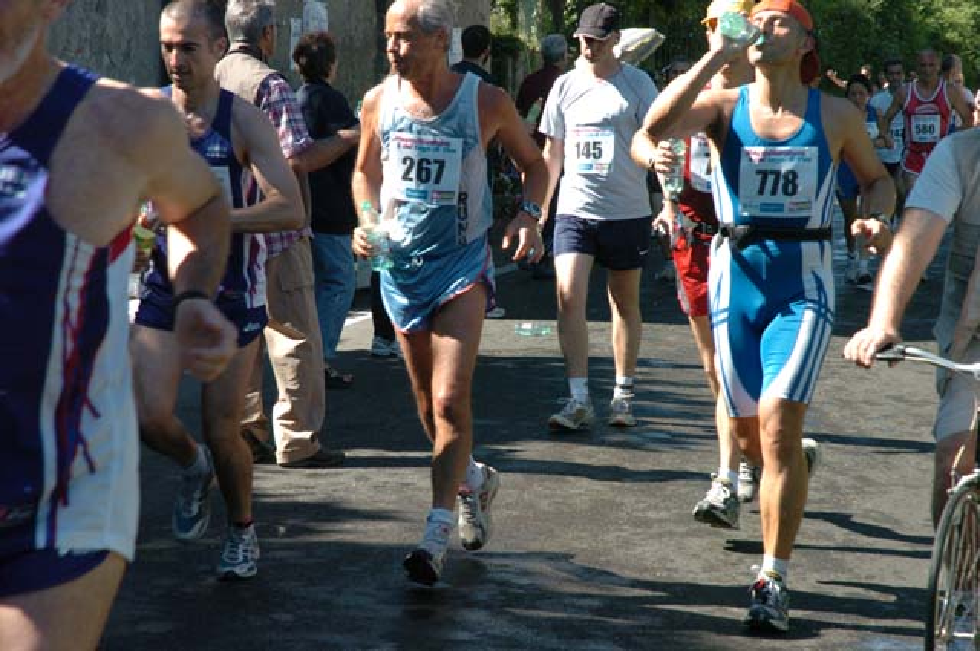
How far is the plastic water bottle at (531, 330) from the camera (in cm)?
2006.9
